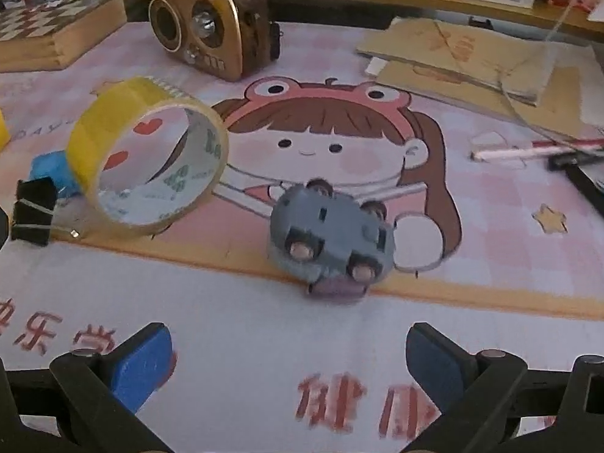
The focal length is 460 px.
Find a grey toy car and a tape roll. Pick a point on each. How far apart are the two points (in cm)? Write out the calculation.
Grey toy car: pixel (332, 241), depth ≈ 19.9 cm
Tape roll: pixel (145, 152), depth ≈ 33.0 cm
Offset across the image ≈ 14.0 cm
Depth offset = 33.0 - 19.9 = 13.1 cm
Total distance = √(offset across the image² + depth offset²) = √(14.0² + 13.1²) = 19.2 cm
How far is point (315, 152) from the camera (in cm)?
31.5
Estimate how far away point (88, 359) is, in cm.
8.9
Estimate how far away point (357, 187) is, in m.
0.29
